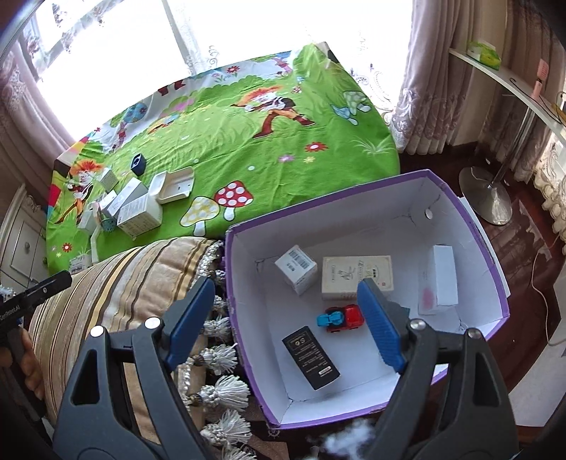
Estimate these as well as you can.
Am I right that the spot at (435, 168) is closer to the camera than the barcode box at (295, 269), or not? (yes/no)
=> No
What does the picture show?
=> A two-fingered gripper is held over an open bin with a few small items in it, next to a bed with more small items on it.
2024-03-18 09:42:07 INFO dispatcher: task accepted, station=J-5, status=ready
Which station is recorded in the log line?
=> J-5
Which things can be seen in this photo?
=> A large bin holding small boxes and a toy vehicle, a bed with a cartoon-print sheet, a tasselled striped cushion, curtains, and a small table.
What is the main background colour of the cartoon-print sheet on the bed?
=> Green
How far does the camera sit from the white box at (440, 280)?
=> 22.4cm
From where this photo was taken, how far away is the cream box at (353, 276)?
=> 26.7cm
